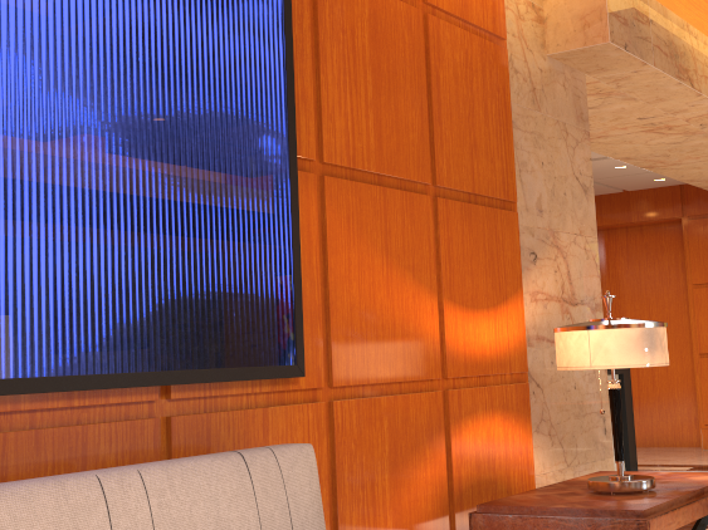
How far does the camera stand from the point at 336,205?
4.04m

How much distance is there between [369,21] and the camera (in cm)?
433

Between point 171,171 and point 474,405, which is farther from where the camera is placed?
point 474,405

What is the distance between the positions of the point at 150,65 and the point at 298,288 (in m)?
0.91

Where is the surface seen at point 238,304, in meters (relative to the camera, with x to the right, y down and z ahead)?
(-0.36, 0.12, 3.47)

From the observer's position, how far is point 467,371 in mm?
4721

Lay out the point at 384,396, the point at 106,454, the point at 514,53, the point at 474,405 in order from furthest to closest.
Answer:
the point at 514,53, the point at 474,405, the point at 384,396, the point at 106,454

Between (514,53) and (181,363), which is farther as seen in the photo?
(514,53)

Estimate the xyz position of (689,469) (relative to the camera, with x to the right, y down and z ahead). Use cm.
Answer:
(325, 198, 1081)

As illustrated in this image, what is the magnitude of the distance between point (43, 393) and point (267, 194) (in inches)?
41.5

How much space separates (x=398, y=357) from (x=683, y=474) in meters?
1.61

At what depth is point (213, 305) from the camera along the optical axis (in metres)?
3.37

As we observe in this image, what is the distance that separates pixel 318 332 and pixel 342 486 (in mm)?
546

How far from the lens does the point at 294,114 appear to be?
3778 millimetres

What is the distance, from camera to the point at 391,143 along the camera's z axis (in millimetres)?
4385

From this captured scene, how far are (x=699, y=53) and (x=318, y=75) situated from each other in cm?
376

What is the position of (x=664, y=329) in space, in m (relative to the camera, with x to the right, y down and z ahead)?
(1.24, 0.26, 4.43)

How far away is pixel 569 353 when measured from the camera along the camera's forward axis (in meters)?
4.43

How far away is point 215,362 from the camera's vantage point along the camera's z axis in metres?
3.36

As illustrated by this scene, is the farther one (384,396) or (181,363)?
(384,396)

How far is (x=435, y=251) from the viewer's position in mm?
4635

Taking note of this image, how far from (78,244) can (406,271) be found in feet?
5.61

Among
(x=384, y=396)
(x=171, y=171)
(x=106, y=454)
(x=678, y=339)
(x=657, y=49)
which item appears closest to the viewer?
(x=106, y=454)
